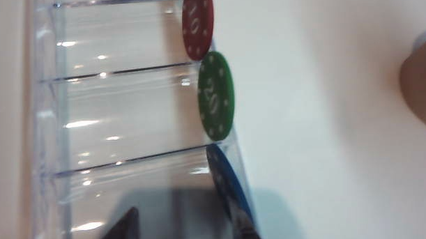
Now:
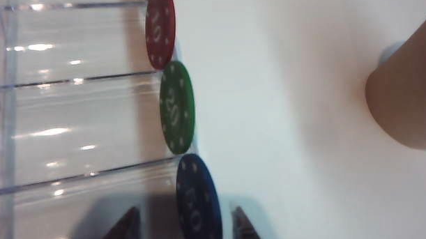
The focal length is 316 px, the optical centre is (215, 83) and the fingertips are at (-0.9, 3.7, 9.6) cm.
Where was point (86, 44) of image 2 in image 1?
[128, 38]
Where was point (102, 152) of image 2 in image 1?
[146, 140]
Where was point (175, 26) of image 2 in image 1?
[213, 18]
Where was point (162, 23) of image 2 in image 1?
[200, 15]
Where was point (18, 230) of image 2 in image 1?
[75, 210]
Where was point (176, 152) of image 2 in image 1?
[214, 138]
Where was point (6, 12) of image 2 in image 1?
[55, 8]
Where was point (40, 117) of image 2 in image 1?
[90, 107]
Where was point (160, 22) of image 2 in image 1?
[197, 14]
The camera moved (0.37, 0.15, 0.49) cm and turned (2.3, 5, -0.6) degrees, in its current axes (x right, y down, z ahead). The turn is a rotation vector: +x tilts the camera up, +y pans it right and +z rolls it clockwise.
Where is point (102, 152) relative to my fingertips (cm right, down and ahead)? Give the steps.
Same point in image 1: (146, 140)
Lens distortion: small
With the camera's turn undone = (146, 140) rotated by (-2.3, -5, 0.6) degrees = (115, 154)
Shift in x = 115 - 102 = 13 px
Pixels from centre = 115 - 215 = -100 px
Depth = (focal length * move right - pixels from centre * move ahead) / shift = (316 * 0.37 - (-100) * 0.49) / 13 = (116.92 - (-49)) / 13 = 165.92 / 13 = 12.8 cm
Right of the camera = (x - centre x) * depth / focal length = (102 - 215) * 12.8 / 316 = -4.6 cm
Down from the camera = (y - centre y) * depth / focal length = (152 - 83) * 12.8 / 316 = 2.8 cm
From the fingertips = (right, down, depth) - fingertips = (-4.6, 2.8, 12.8) - (-0.9, 3.7, 9.6) = (-3.7, -0.9, 3.2) cm
Is that point where the fingertips would close? no
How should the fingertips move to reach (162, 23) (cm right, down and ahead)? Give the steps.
Same point in image 1: (200, 15)
Lens distortion: small, but the shift is too small to rely on once the turn is undone
Depth by eye ≈ 13.8 cm
Right of the camera = (x - centre x) * depth / focal length = (162 - 215) * 13.8 / 316 = -2.3 cm
Down from the camera = (y - centre y) * depth / focal length = (23 - 83) * 13.8 / 316 = -2.6 cm
From the fingertips = (right, down, depth) - fingertips = (-2.3, -2.6, 13.8) - (-0.9, 3.7, 9.6) = (-1.4, -6.3, 4.2) cm
Is that point where the fingertips would close? no
